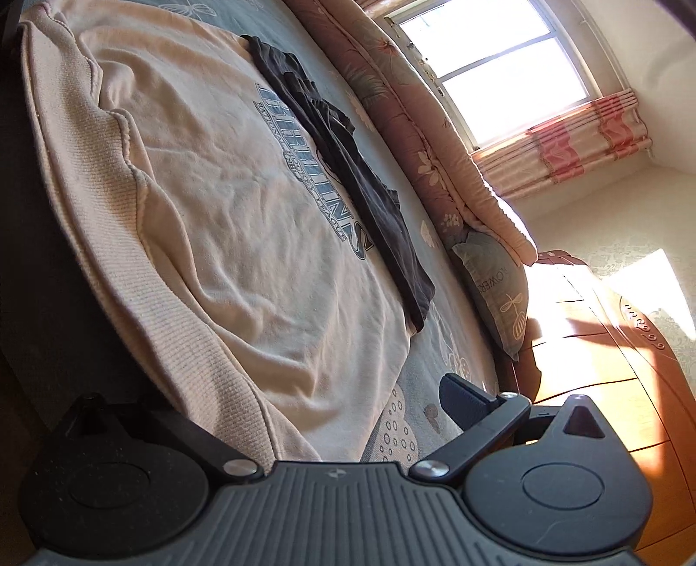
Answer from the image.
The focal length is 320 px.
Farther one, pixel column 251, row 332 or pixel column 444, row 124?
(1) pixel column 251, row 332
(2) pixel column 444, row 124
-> (2)
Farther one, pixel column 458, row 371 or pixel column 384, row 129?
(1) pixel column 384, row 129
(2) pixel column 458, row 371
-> (1)
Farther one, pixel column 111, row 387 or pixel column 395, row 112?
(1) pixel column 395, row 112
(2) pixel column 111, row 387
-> (1)
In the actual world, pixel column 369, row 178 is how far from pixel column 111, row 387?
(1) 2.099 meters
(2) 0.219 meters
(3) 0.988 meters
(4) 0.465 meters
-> (4)
